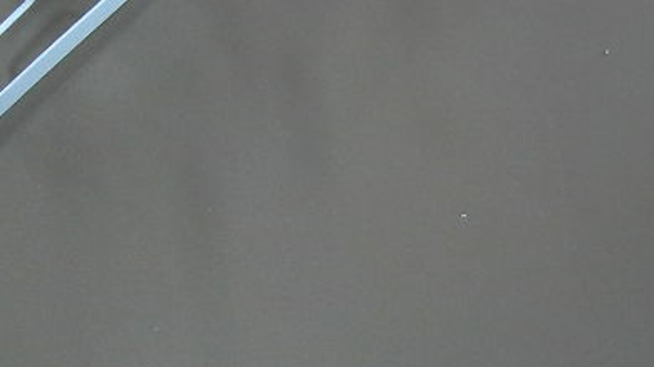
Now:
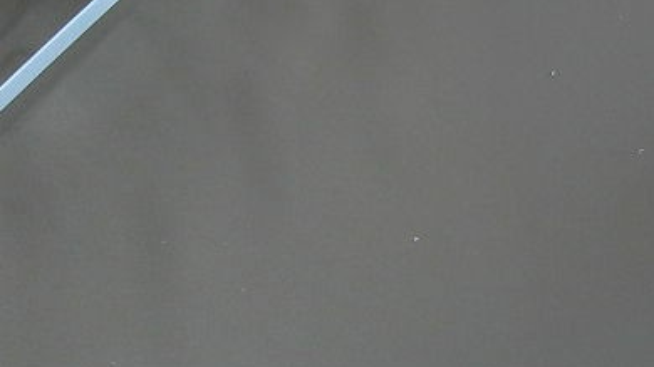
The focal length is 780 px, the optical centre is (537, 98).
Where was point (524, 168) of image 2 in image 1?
[573, 146]
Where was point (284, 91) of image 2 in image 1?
[333, 60]
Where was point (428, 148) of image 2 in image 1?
[477, 123]
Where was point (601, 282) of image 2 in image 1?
[648, 265]
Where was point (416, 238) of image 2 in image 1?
[463, 214]
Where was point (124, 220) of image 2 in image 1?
[170, 184]
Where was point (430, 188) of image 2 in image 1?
[478, 163]
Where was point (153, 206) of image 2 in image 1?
[199, 172]
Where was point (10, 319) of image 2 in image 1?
[54, 279]
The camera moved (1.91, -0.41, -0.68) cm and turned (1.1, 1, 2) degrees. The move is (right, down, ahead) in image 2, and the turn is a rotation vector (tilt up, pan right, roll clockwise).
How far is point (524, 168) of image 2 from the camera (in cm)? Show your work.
In image 1: (573, 146)
Lens distortion: small
Without the rotation = (573, 146) rotated by (-1.1, -1, -2) degrees = (561, 160)
Disparity in x = 561 - 524 = 37 px
Pixels from centre = 561 - 537 = 24 px
Depth = (focal length * move right - pixels from centre * move ahead) / disparity = (780 * 1.91 - 24 * (-0.68)) / 37 = (1489.8 - (-16.32)) / 37 = 1506.12 / 37 = 40.7 cm
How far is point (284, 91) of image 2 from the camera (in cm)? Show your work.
In image 1: (333, 60)
Lens distortion: small
Without the rotation = (333, 60) rotated by (-1.1, -1, -2) degrees = (318, 82)
Disparity in x = 318 - 284 = 34 px
Pixels from centre = 318 - 537 = -219 px
Depth = (focal length * move right - pixels from centre * move ahead) / disparity = (780 * 1.91 - (-219) * (-0.68)) / 34 = (1489.8 - 148.92) / 34 = 1340.88 / 34 = 39.4 cm
